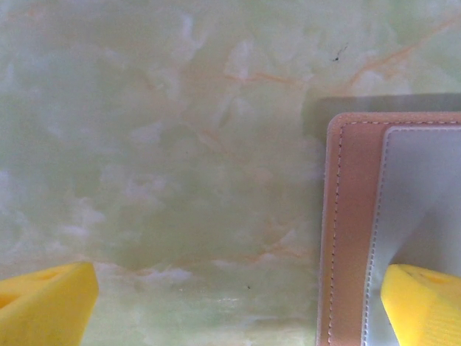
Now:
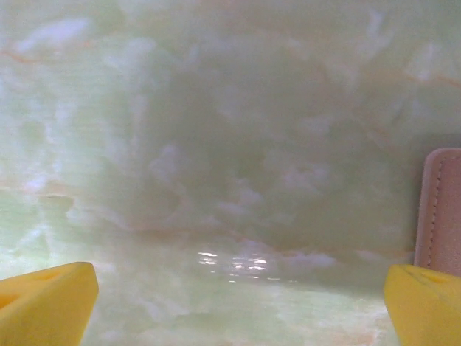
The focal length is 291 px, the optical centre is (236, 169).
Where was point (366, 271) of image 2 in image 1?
[225, 281]
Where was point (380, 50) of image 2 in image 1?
[197, 52]
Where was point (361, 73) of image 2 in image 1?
[183, 77]
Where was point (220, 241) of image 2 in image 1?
hidden
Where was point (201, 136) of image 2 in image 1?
[33, 158]
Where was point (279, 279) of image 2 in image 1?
[138, 302]
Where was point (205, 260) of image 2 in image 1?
hidden
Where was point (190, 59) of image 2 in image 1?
[8, 78]
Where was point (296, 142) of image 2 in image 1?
[130, 154]
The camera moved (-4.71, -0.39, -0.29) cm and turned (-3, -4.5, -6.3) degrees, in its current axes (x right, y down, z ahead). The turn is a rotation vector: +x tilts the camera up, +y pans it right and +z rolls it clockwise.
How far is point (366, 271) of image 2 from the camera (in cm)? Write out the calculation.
Same point in image 1: (225, 281)
Lens distortion: small
Without the rotation = (225, 281) rotated by (3, 4.5, 6.3) degrees = (237, 263)
Shift in x = 237 - 366 = -129 px
Pixels from centre = 237 - 236 = 1 px
Depth = (focal length · move right - pixels from centre · move ahead) / shift = (291 · (-4.71) - 1 · (-0.29)) / (-129) = (-1370.61 - (-0.29)) / (-129) = -1370.32 / (-129) = 10.6 cm
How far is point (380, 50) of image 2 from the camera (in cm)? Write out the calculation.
Same point in image 1: (197, 52)
Lens distortion: small
Without the rotation = (197, 52) rotated by (3, 4.5, 6.3) degrees = (234, 32)
Shift in x = 234 - 380 = -146 px
Pixels from centre = 234 - 236 = -2 px
Depth = (focal length · move right - pixels from centre · move ahead) / shift = (291 · (-4.71) - (-2) · (-0.29)) / (-146) = (-1370.61 - 0.58) / (-146) = -1371.19 / (-146) = 9.4 cm
